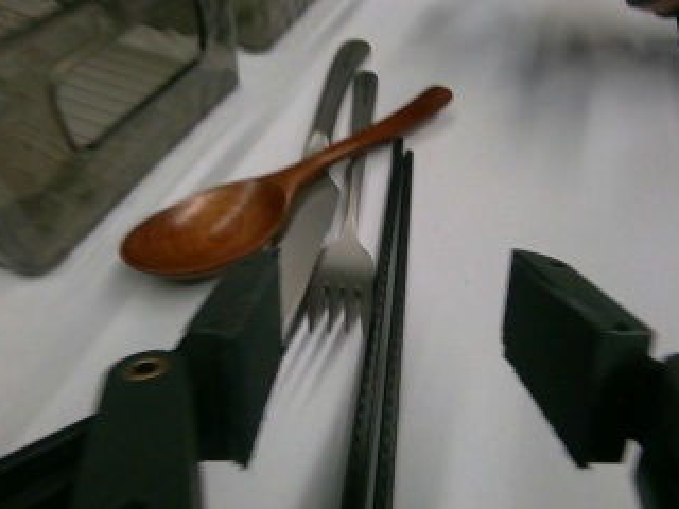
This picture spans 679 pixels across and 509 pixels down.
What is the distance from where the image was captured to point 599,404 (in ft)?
0.230

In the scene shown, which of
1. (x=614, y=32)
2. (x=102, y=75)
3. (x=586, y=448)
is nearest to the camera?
(x=586, y=448)

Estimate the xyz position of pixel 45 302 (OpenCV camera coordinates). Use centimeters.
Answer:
(-10.4, 1.7, 16.5)

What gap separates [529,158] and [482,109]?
44 millimetres

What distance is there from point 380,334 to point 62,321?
0.363 ft

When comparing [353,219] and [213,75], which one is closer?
[353,219]

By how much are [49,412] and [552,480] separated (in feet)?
0.511

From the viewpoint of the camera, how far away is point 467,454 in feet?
0.469

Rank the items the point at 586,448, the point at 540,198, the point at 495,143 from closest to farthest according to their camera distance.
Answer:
the point at 586,448, the point at 540,198, the point at 495,143

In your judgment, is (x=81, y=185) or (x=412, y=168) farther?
(x=412, y=168)

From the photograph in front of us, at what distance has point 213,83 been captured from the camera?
0.754 feet

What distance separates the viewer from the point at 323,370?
157mm

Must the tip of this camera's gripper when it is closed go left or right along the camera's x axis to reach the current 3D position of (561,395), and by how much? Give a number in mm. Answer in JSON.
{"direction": "right", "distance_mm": 25}

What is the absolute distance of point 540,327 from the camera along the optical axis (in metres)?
0.084

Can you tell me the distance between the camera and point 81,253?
0.586 ft

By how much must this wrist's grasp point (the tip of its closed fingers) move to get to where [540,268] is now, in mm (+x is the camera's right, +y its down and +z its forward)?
(26, -5, -25)

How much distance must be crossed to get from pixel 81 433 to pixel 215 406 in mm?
18

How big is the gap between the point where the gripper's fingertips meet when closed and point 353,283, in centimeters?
6.3

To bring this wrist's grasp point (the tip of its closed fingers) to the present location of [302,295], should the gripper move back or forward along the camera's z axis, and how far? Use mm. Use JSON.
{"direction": "forward", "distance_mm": 57}

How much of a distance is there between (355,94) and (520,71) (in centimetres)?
12.0

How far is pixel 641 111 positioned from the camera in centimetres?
27.8

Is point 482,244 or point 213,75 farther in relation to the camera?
point 213,75

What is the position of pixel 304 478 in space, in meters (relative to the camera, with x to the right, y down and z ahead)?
(-0.010, 0.066, 0.136)

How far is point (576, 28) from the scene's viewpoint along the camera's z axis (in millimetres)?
341

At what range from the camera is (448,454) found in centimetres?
14.2

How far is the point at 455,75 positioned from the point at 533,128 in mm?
62

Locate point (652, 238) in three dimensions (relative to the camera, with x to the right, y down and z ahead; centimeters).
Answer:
(14.7, -0.8, 21.0)
